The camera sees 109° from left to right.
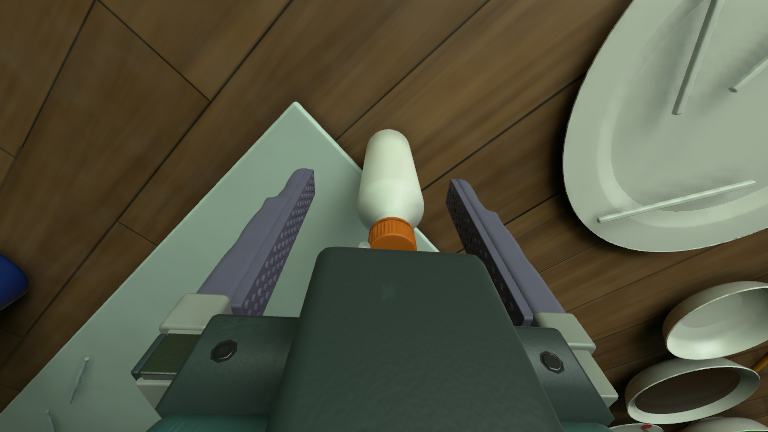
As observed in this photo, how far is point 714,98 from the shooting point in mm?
273

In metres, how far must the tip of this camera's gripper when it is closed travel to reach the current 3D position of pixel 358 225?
0.182

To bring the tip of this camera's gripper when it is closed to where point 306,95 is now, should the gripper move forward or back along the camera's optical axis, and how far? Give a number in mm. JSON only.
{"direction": "forward", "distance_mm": 108}

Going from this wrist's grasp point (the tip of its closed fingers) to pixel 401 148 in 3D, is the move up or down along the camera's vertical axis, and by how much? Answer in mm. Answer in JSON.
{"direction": "up", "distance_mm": 42}

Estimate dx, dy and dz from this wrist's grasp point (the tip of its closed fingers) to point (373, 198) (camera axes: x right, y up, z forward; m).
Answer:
(-0.006, -0.007, 0.012)

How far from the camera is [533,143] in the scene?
11.88 inches

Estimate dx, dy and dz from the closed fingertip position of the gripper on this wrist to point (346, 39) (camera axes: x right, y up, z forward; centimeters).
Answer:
(-3.3, 14.4, 8.3)

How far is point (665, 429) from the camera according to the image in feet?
2.218

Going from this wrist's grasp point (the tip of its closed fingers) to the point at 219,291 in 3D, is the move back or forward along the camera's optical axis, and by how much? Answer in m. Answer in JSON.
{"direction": "back", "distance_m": 0.089}

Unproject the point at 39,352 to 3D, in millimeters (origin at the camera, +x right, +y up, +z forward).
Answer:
(-637, -252, 507)

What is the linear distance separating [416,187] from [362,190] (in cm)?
3.7

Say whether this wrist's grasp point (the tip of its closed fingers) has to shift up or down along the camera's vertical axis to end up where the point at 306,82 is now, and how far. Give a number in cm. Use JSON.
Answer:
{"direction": "up", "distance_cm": 11.3}

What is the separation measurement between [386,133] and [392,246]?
0.529ft

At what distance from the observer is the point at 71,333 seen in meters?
0.478

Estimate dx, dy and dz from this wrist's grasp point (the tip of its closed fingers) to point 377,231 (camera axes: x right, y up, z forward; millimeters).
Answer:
(-2, -27, -16)

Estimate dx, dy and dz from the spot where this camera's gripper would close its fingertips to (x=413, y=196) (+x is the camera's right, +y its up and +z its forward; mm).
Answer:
(21, -5, 14)

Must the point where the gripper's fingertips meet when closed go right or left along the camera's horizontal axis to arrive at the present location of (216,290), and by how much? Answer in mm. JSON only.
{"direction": "left", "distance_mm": 47}

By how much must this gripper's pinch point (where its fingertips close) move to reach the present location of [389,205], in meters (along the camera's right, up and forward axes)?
(0.005, -0.011, 0.006)

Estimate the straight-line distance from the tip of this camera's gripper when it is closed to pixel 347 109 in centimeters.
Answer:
15.2
